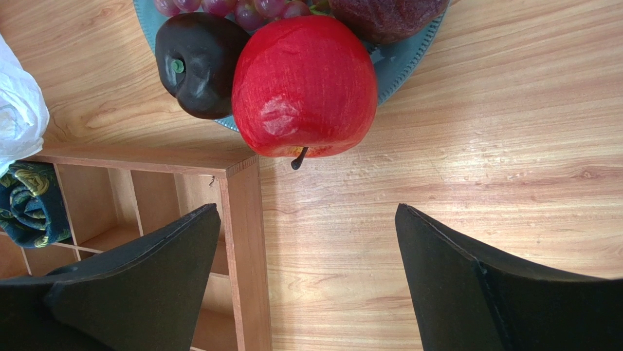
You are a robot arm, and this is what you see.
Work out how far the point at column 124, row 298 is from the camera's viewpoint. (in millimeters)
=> 74 mm
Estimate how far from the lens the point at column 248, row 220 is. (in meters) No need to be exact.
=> 0.25 m
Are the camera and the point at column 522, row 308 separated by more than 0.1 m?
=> Nope
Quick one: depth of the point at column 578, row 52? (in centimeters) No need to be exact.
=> 17 cm
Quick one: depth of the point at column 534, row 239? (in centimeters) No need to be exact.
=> 21 cm
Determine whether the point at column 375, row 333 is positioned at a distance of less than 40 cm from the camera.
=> Yep
